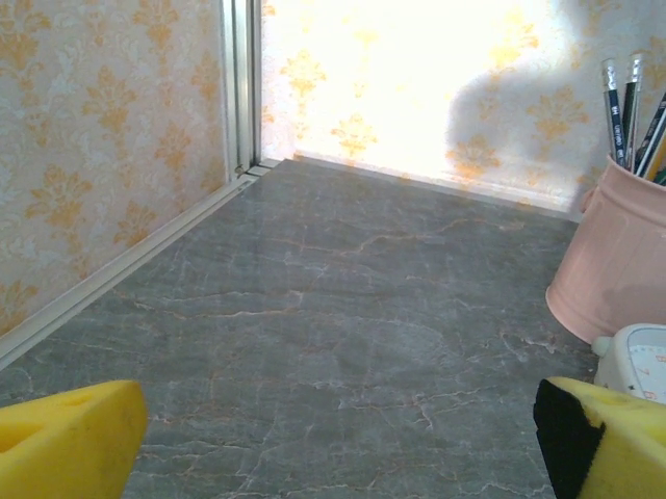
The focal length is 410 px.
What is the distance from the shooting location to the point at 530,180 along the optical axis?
1.508ft

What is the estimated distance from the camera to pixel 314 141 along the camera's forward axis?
0.527 meters

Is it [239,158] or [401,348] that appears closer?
[401,348]

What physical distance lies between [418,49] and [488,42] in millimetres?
70

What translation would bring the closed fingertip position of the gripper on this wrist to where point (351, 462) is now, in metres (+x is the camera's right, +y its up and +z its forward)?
(0.010, -0.068, 0.103)

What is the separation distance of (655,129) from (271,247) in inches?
11.38

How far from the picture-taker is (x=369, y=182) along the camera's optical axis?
477 mm

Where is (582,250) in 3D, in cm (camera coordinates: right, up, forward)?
(17.3, 0.0, 27.7)

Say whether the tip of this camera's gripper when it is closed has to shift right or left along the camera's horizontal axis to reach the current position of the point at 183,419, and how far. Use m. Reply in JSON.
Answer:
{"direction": "left", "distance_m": 0.075}

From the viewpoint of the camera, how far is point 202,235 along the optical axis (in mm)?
354

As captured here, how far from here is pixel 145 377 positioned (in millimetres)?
227

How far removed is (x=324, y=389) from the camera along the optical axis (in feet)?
0.755

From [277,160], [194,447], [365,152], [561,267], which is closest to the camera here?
[194,447]

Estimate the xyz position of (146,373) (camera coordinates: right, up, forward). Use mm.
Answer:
(-103, -70, 230)

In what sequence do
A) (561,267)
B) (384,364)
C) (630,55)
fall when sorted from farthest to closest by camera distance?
1. (630,55)
2. (561,267)
3. (384,364)

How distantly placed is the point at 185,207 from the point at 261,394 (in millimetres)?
319

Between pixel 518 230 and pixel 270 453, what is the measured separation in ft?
1.073

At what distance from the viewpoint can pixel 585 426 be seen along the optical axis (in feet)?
0.247

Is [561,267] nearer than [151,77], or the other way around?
[561,267]

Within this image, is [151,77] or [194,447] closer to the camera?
[194,447]

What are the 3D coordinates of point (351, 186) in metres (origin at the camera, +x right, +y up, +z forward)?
(0.026, 0.072, 0.464)

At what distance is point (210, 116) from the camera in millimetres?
485

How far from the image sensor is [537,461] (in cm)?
20.2

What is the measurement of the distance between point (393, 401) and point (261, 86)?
42.6 centimetres

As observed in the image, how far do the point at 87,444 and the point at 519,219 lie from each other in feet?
1.430

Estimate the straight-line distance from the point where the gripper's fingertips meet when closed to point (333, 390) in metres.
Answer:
0.143

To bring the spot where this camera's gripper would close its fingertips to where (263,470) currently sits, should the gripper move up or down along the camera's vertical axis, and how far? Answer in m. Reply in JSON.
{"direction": "down", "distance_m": 0.068}
